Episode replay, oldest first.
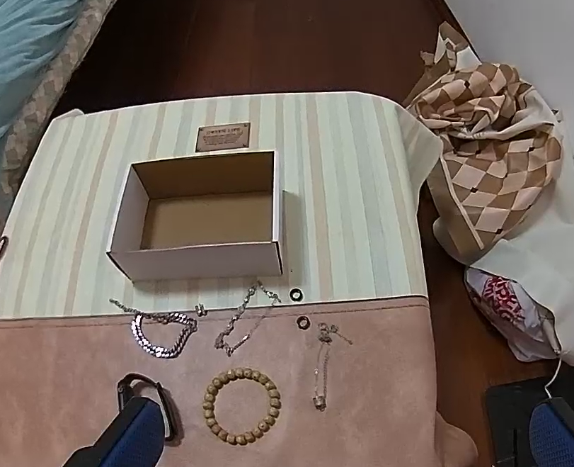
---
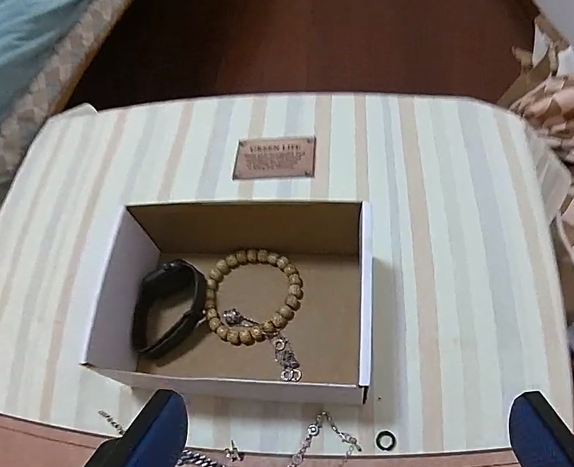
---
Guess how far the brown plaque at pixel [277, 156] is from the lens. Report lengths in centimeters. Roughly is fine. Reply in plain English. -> It's 40 centimeters away.
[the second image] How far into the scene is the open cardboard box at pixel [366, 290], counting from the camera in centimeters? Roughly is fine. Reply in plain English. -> Depth: 25 centimeters.
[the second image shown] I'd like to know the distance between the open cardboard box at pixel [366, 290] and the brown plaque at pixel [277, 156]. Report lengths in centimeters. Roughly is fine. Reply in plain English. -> About 20 centimeters apart.
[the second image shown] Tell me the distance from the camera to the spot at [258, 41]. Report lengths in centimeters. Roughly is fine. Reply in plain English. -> Somewhere near 125 centimeters.
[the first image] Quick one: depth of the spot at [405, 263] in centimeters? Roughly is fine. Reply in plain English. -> Maybe 48 centimeters.
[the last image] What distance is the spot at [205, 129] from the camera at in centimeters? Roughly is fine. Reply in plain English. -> The spot at [205, 129] sits about 44 centimeters away.
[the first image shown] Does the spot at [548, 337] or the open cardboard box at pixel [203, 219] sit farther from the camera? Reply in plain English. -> The spot at [548, 337], I'd say.
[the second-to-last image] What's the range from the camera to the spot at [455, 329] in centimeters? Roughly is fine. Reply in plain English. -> Its depth is about 87 centimeters.
